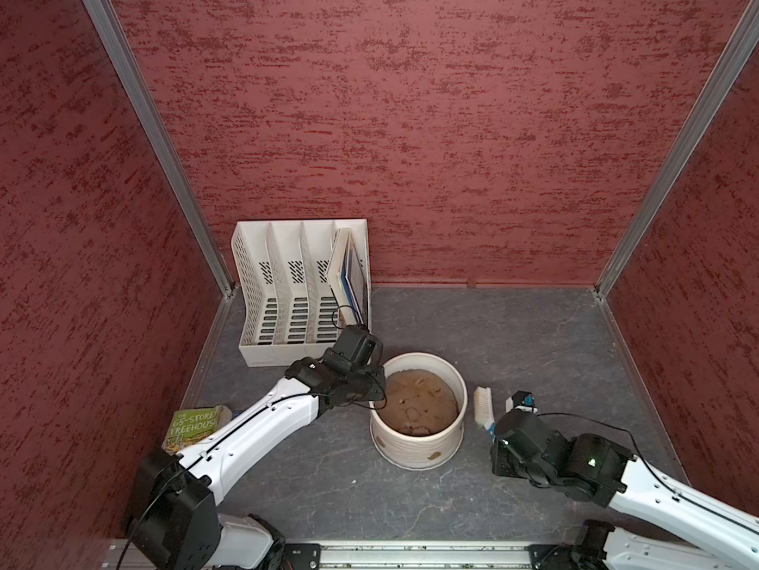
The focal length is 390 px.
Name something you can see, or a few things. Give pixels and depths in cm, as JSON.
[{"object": "aluminium base rail", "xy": [346, 568], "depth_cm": 76.6}]
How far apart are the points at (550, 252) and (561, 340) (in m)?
0.268
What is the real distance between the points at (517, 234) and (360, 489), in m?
0.788
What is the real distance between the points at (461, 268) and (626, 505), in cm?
83.8
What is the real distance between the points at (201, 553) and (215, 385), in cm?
64.1
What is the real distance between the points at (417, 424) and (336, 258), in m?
0.435
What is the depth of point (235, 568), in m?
0.748
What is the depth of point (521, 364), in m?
1.057
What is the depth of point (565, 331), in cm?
113.2
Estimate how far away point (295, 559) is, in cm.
75.7
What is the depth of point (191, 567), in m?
0.434
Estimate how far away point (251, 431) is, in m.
0.486
